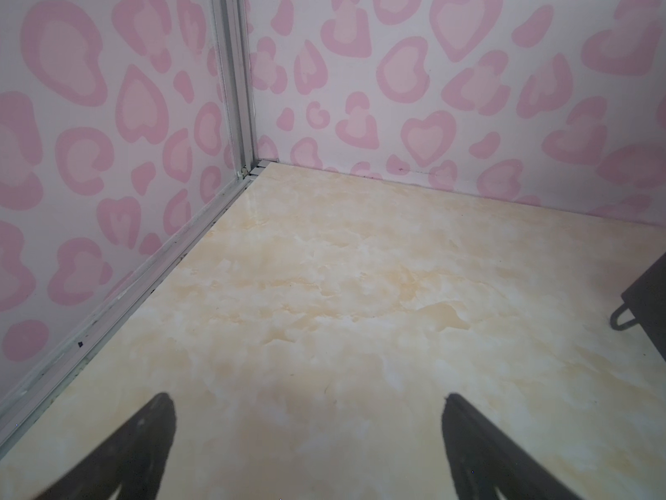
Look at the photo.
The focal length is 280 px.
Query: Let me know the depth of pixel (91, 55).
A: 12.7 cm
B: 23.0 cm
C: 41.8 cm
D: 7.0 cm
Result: B: 23.0 cm
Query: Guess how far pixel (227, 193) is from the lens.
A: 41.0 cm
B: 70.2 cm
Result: A: 41.0 cm
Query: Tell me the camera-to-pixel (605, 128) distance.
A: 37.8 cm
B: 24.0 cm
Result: A: 37.8 cm
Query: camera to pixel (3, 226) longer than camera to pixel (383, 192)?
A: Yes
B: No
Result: B: No
